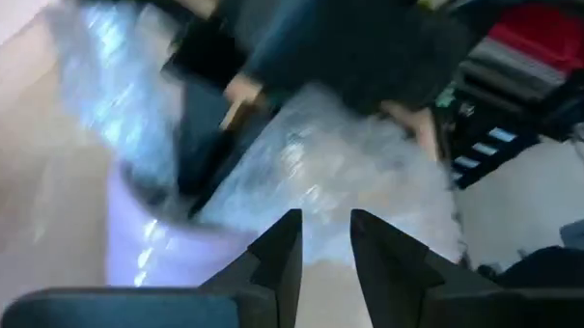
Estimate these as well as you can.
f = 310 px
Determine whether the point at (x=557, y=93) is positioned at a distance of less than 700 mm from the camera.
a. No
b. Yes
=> b
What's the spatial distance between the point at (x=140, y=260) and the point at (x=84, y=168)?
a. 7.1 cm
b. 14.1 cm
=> b
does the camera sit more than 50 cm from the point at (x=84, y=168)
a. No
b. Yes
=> a
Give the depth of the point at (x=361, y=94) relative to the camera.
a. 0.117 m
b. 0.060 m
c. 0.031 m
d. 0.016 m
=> a
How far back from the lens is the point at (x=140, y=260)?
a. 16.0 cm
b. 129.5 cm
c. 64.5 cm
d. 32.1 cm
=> a
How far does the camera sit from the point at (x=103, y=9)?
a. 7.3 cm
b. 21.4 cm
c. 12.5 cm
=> c
